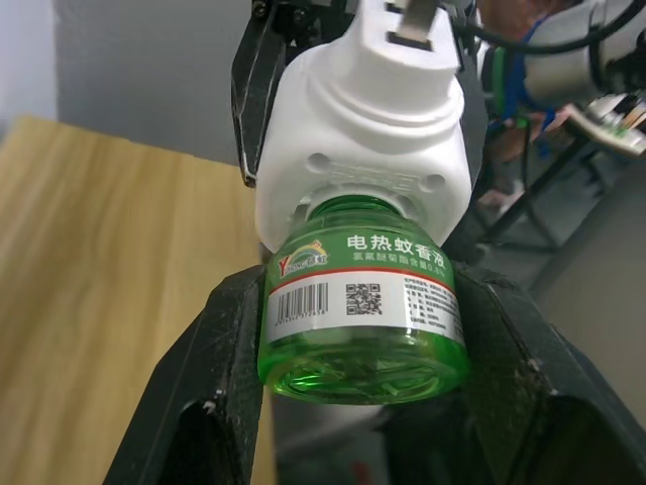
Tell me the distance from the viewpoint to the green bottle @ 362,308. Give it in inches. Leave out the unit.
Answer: 2.6
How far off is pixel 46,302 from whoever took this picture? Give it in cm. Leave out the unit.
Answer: 35.9
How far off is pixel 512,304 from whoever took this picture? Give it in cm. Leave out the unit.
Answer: 7.0
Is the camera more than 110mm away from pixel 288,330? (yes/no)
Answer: no
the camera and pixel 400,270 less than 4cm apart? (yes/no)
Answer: no
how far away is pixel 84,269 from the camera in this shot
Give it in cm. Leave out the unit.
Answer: 39.4
